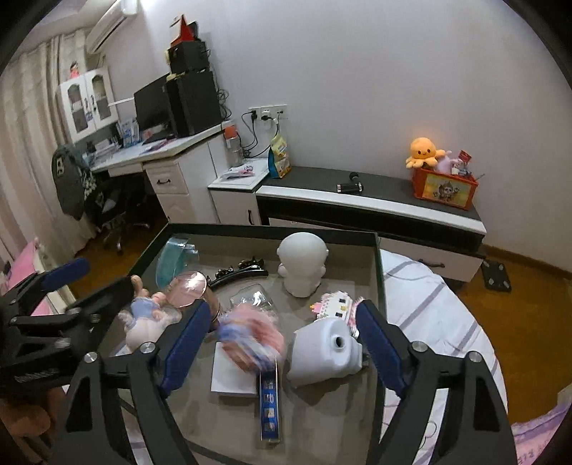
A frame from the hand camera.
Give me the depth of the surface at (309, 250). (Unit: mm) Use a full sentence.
The surface at (309, 250) lies at roughly 206 mm from the camera.
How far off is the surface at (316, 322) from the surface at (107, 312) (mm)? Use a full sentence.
Measured point to point, the surface at (107, 312) and the surface at (316, 322) are 140 mm apart.
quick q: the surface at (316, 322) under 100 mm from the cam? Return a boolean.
false
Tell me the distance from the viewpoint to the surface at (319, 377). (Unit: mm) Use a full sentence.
The distance from the camera to the surface at (319, 377) comes out to 144 mm.
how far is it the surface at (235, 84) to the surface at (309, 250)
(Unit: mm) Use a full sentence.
The surface at (235, 84) and the surface at (309, 250) are 1324 mm apart.
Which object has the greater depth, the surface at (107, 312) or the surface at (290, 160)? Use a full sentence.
Between the surface at (107, 312) and the surface at (290, 160), the object deeper in the scene is the surface at (290, 160).
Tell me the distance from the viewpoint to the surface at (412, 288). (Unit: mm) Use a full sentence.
Measured from the camera, the surface at (412, 288) is 223 mm away.
